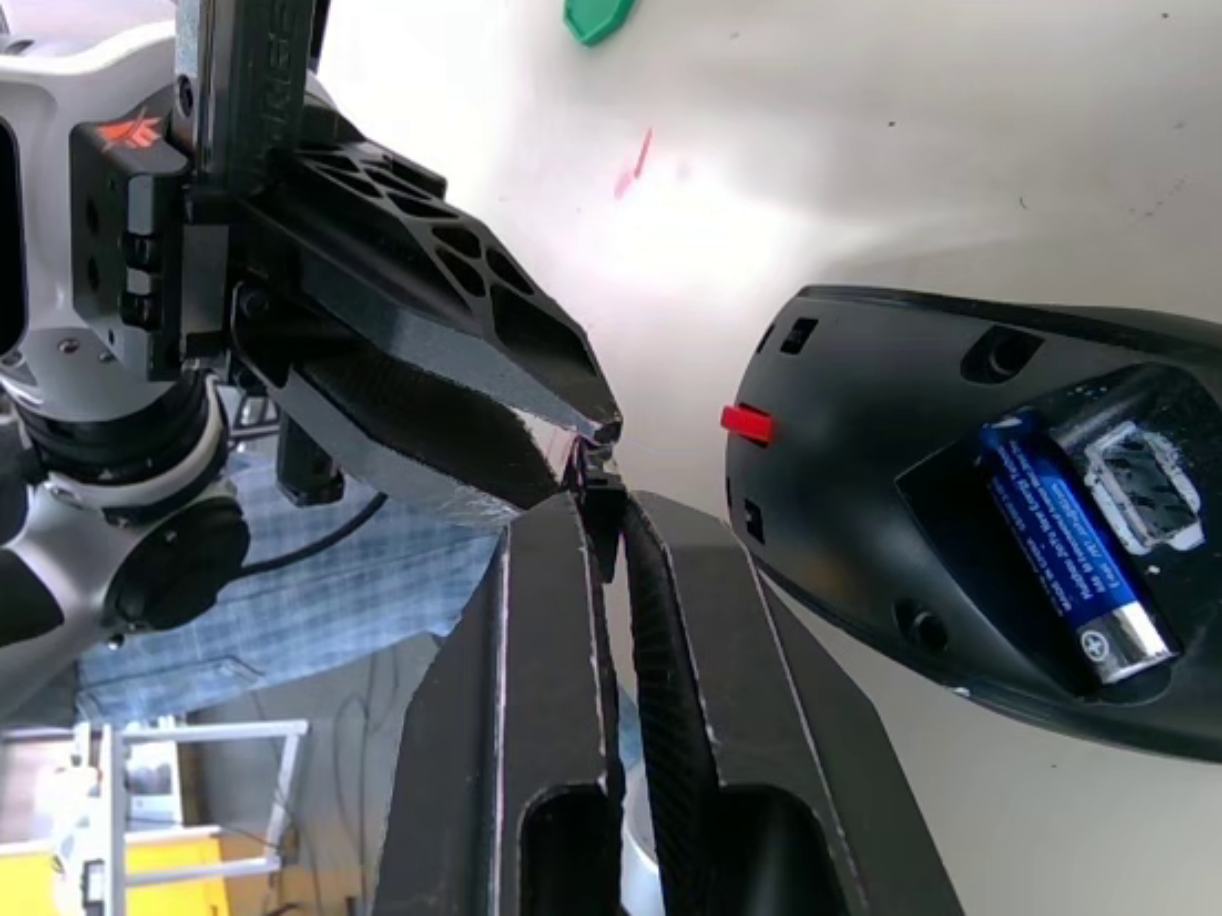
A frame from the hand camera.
> Which direction of camera yaw, right or left, would bring the blue battery @ 1065,542 closer to the middle of the image?
right
> Which side of the image, left or right, is farther from the blue battery @ 1065,542?
left
